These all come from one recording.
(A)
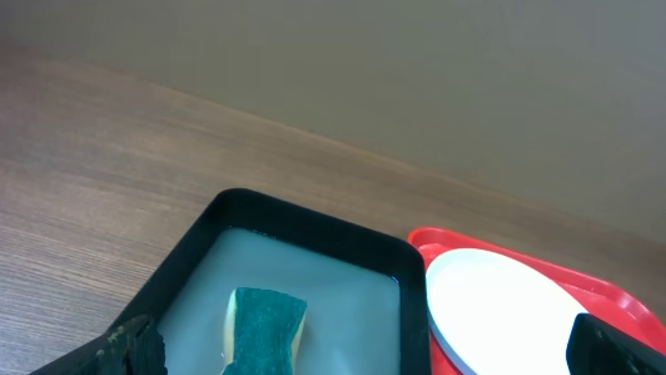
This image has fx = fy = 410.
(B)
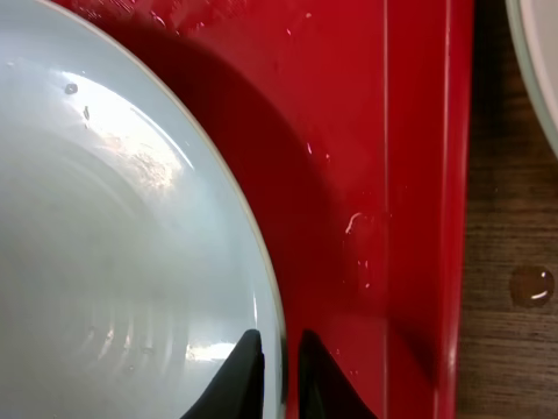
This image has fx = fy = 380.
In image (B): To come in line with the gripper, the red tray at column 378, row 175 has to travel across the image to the left.
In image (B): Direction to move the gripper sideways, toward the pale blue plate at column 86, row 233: left.
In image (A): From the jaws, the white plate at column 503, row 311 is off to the right as seen in the photo.
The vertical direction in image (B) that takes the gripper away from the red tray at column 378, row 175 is down.
